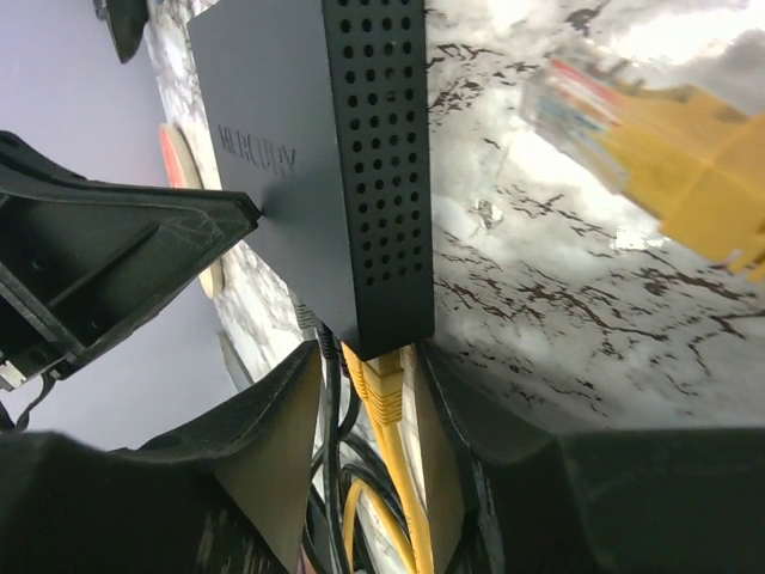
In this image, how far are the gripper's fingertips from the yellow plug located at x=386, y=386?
approx. 0.013 m
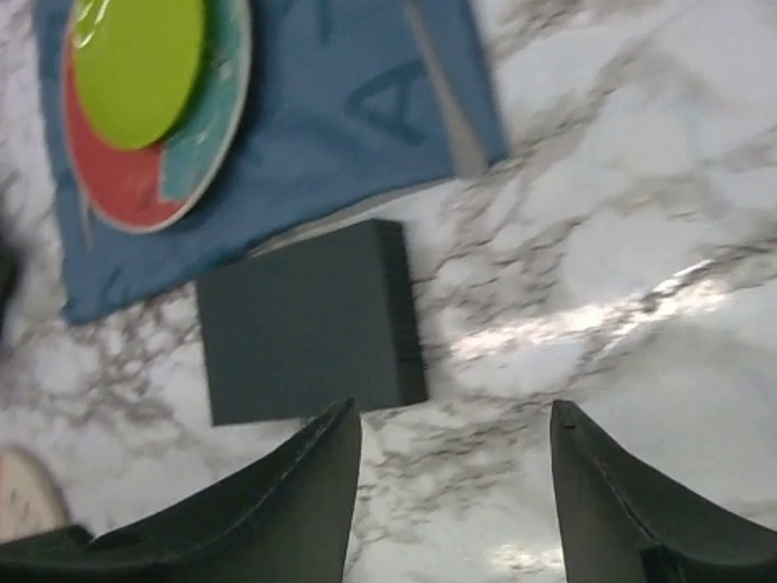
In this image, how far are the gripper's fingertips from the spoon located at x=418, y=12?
approx. 0.267 m
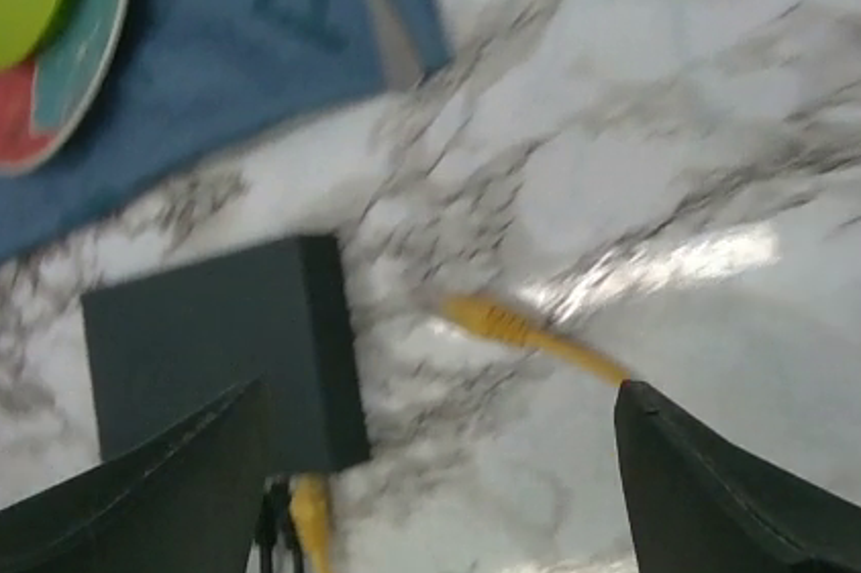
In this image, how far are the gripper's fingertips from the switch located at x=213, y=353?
approx. 0.233 m
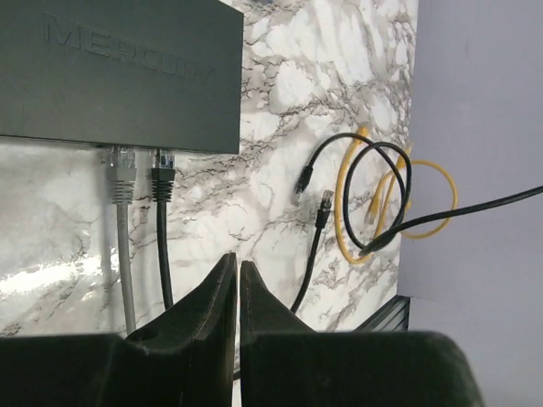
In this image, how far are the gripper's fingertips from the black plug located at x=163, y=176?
approx. 0.106 m
